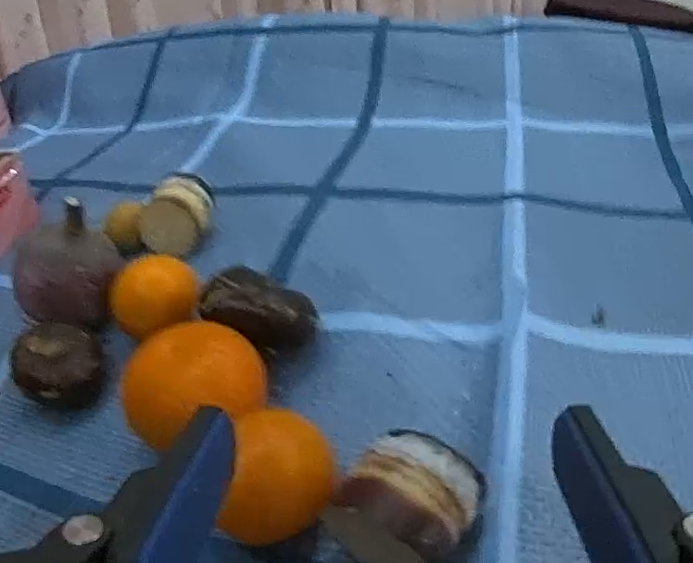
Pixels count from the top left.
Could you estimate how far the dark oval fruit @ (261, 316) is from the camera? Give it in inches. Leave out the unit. 7.7
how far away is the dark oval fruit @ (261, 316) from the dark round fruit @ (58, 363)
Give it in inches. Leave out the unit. 3.2
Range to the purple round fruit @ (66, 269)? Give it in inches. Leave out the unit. 8.3
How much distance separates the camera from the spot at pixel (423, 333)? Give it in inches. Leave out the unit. 8.5
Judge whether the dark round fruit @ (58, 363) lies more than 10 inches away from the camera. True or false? false
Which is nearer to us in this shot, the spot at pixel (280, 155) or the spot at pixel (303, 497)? spot at pixel (303, 497)
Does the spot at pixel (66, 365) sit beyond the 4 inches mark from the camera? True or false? true
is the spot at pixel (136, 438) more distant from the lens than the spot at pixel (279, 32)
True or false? false
